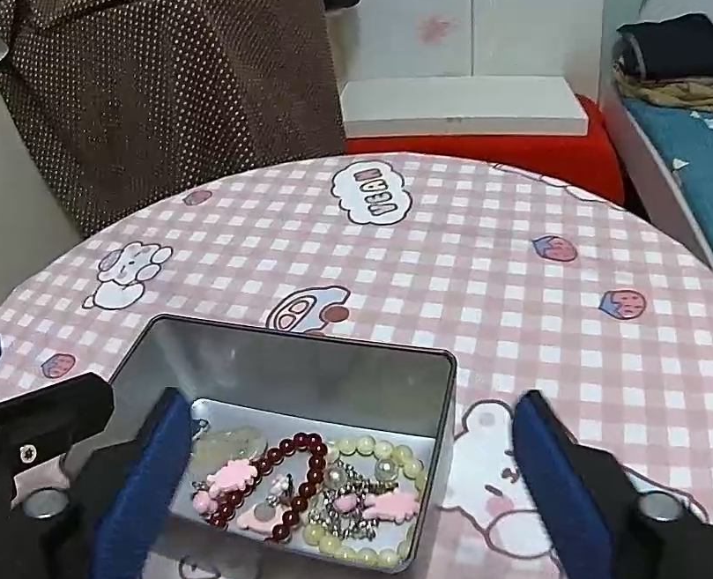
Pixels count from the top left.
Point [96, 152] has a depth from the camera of 908 mm.
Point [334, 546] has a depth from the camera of 218 mm.
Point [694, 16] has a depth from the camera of 1093 mm.
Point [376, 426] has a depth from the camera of 261 mm.
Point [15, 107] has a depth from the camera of 846 mm.
